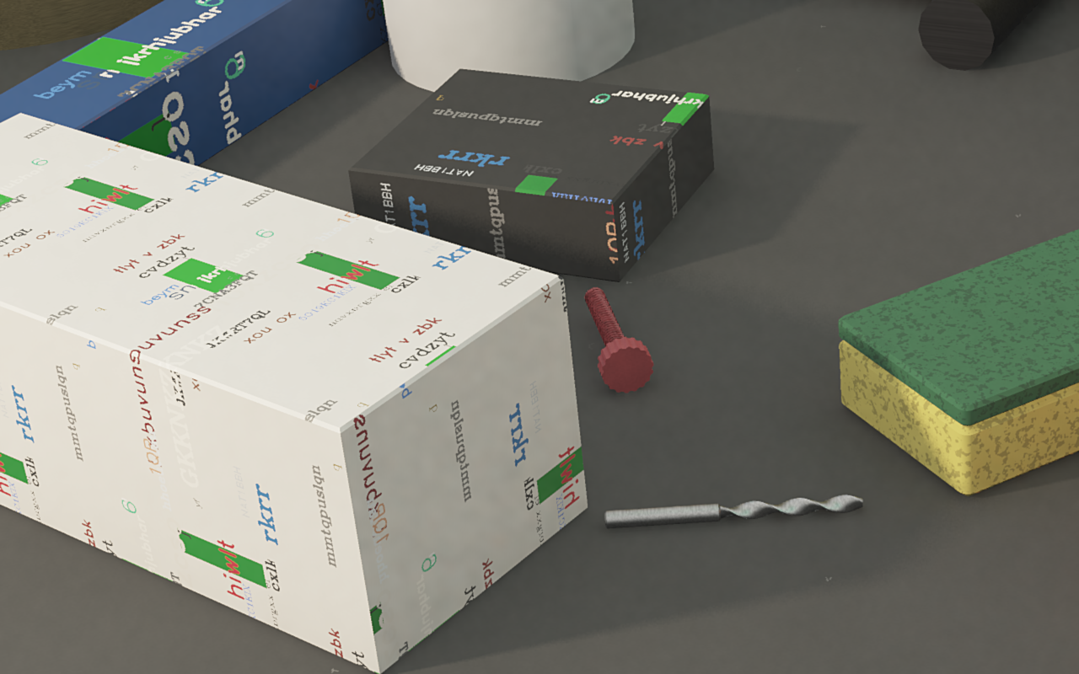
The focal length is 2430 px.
What is the distance between the camera and the box near (540, 169)? approx. 72 cm
What is the distance between the camera and the spot at (308, 388)? approx. 55 cm
What is the distance between the camera and the spot at (915, 281)? approx. 70 cm
What is the distance between the camera and the bolt near (620, 351)? approx. 65 cm
What is the distance between the camera and the spot at (213, 117)? approx. 81 cm
What is the distance between the camera and the spot at (667, 241)? approx. 73 cm
camera to the spot at (257, 252) distance pls approx. 61 cm
